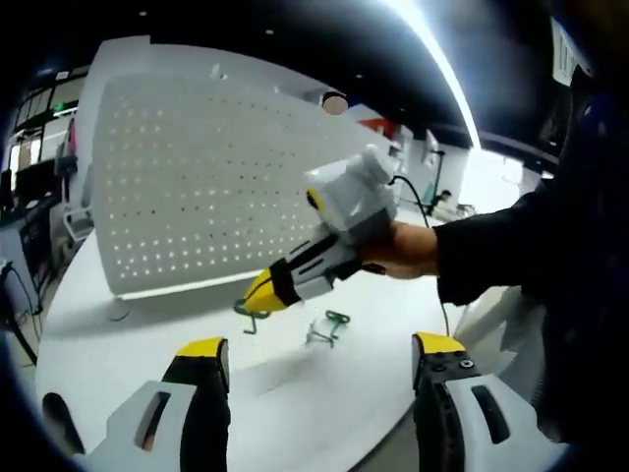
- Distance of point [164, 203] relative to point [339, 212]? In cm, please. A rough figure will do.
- 28 centimeters
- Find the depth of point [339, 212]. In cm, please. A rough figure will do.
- 17 centimeters
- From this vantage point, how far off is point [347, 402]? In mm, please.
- 194 millimeters
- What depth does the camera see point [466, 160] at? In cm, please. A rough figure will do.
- 412 centimeters
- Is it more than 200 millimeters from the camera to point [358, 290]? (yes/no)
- yes
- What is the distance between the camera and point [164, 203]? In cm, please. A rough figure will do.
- 26 centimeters
